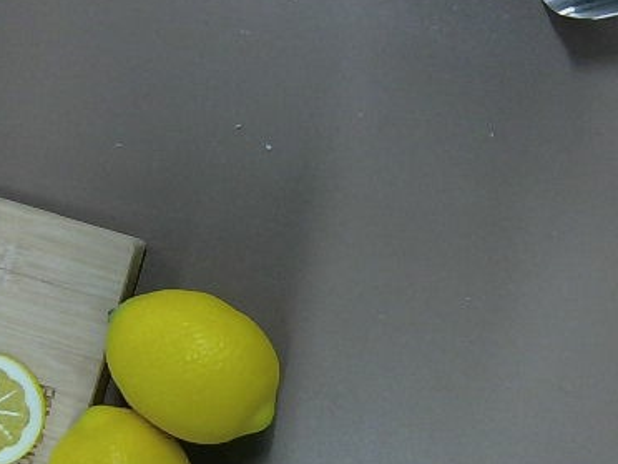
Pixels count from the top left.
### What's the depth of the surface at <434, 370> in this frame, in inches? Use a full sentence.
Relative to the camera, the surface at <434, 370> sits at a depth of 15.8 in.

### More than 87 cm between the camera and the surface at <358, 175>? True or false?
False.

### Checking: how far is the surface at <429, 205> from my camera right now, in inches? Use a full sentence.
The surface at <429, 205> is at a depth of 16.0 in.

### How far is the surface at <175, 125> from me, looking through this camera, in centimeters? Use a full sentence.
Along the camera's viewing axis, the surface at <175, 125> is 42.4 cm out.

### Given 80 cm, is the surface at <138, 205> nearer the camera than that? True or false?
True.

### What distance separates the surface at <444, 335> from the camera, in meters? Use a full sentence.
The range from the camera to the surface at <444, 335> is 0.403 m.

